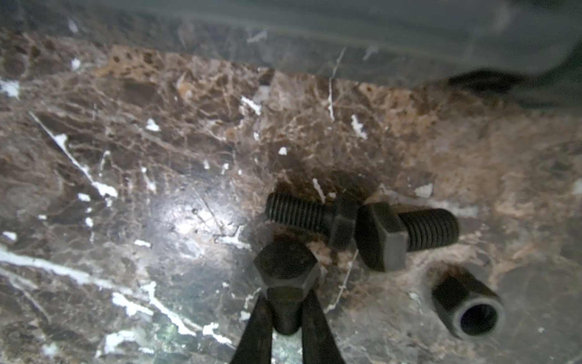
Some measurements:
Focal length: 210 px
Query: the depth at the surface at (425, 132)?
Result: It's 8.1 cm away.
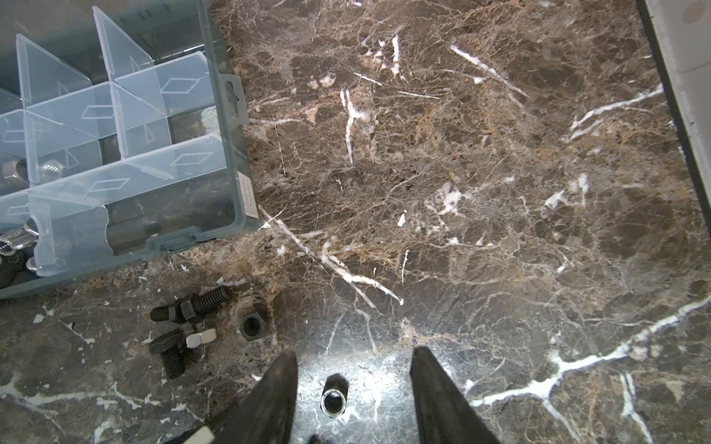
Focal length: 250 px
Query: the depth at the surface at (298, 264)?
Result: It's 22.8 cm away.
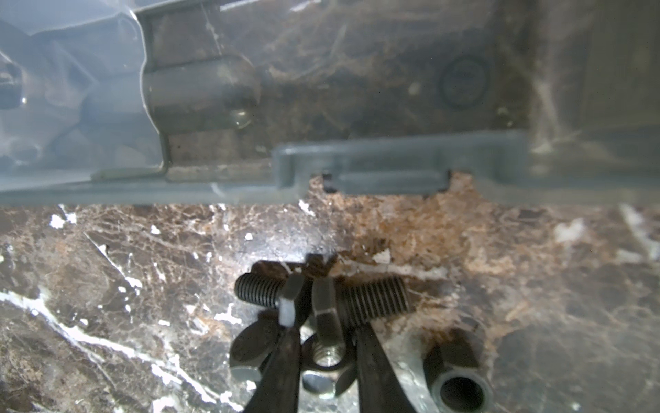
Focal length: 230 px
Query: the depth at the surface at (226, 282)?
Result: It's 11.1 cm away.
